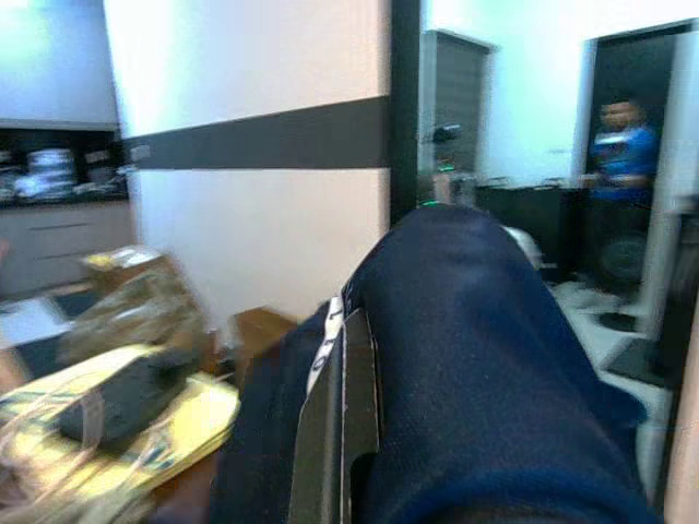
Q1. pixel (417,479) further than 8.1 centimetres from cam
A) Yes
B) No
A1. B) No

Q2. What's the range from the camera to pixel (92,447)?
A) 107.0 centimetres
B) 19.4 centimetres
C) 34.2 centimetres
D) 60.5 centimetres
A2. D) 60.5 centimetres

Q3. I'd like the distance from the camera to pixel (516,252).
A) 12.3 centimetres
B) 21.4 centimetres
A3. A) 12.3 centimetres

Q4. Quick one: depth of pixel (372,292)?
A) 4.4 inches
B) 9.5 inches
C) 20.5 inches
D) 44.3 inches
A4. A) 4.4 inches

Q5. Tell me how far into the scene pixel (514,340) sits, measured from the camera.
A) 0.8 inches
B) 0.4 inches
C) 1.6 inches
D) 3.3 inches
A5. D) 3.3 inches

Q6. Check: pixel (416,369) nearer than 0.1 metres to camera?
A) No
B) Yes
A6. B) Yes

